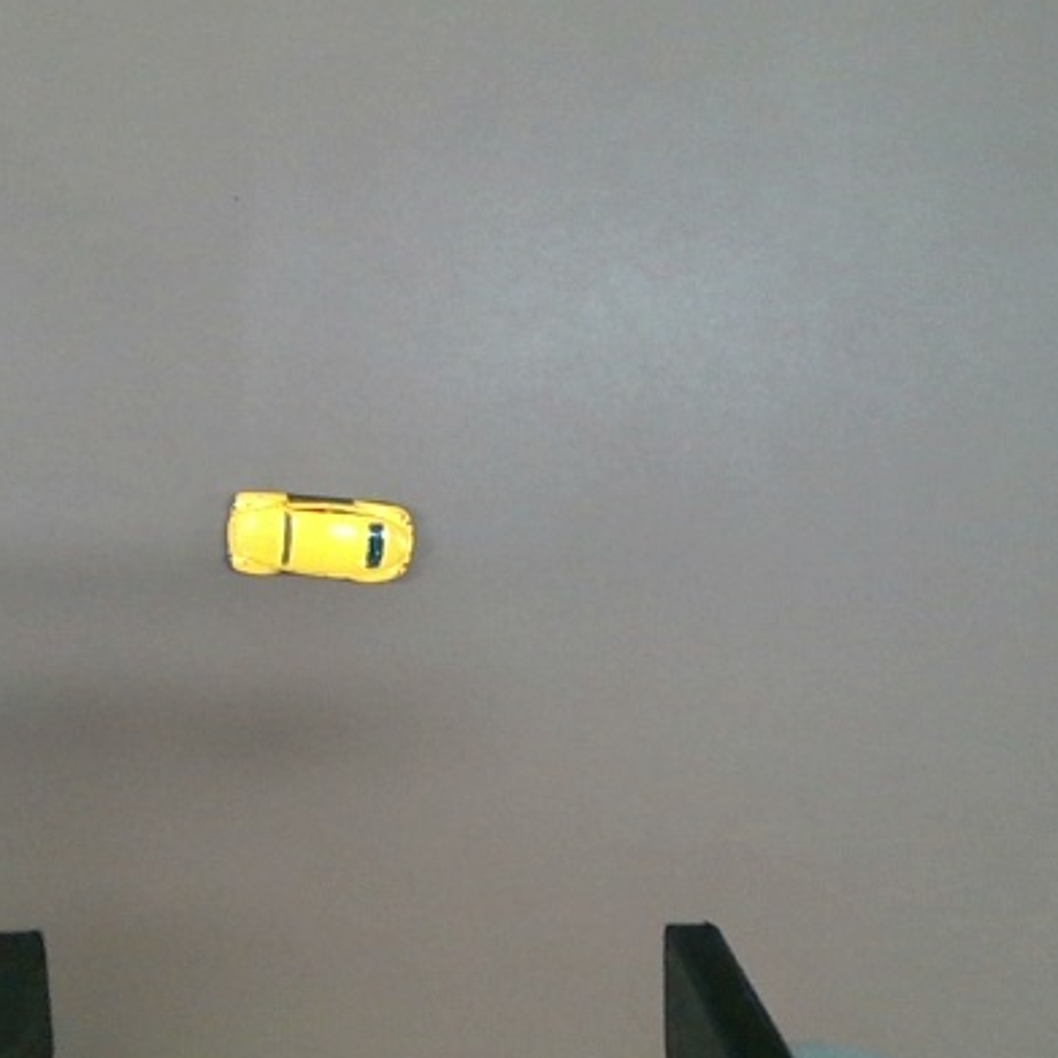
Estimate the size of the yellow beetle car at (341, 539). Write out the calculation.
Physical span: about 10.2 cm
Endpoints: (227, 531), (411, 544)
Apparent span = sqrt((411 - 227)^2 + (544 - 531)^2) = 184 px
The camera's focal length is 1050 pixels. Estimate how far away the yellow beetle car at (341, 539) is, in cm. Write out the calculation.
Distance from the camera = focal length * physical span / apparent span = 1050 * 10.2 / 184 = 58.2 cm
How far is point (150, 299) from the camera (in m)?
0.602
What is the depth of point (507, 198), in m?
0.591
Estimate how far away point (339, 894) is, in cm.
64.8
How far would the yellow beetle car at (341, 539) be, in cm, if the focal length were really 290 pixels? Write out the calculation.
Distance from the camera = focal length * physical span / apparent span = 290 * 10.2 / 184 = 16.1 cm
